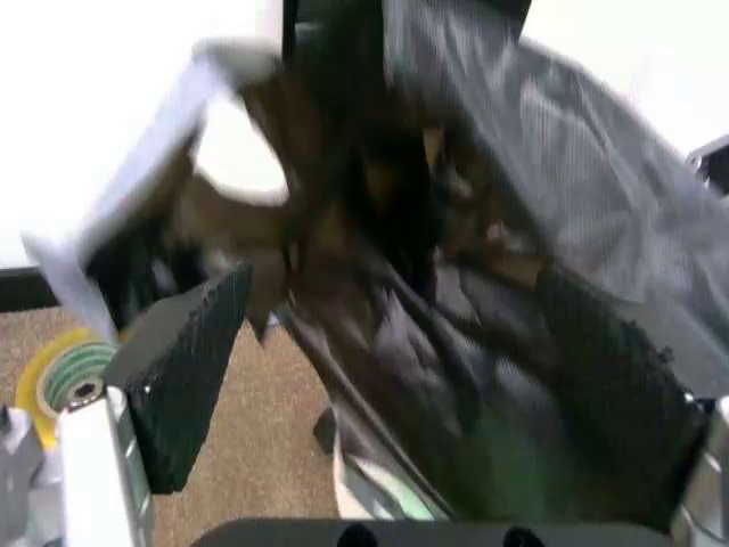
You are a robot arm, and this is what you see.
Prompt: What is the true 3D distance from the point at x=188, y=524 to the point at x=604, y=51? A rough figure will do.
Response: 31 inches

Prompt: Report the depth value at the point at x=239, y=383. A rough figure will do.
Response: 20 inches

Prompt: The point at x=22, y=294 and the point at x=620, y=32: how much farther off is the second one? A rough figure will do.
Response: 6 inches

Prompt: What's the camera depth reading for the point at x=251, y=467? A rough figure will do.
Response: 17 inches

